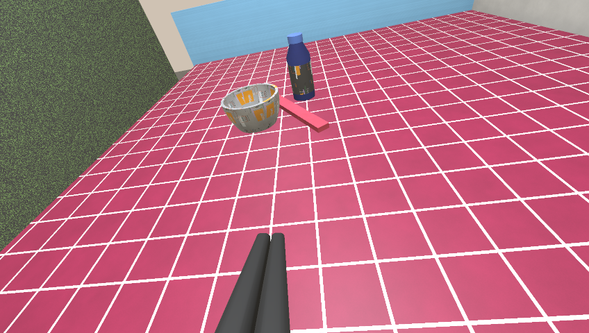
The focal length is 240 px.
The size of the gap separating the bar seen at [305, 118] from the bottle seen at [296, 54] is 0.02 m.
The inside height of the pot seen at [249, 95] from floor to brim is 0.05 m.
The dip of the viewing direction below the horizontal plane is 39°.
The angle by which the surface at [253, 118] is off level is 79°.
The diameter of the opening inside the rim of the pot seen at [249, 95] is 0.10 m.
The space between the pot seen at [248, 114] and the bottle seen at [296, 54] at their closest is 0.05 m.
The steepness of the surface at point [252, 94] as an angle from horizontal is 82°.
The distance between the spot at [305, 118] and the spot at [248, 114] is 0.10 m.
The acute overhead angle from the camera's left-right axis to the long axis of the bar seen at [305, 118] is 59°.
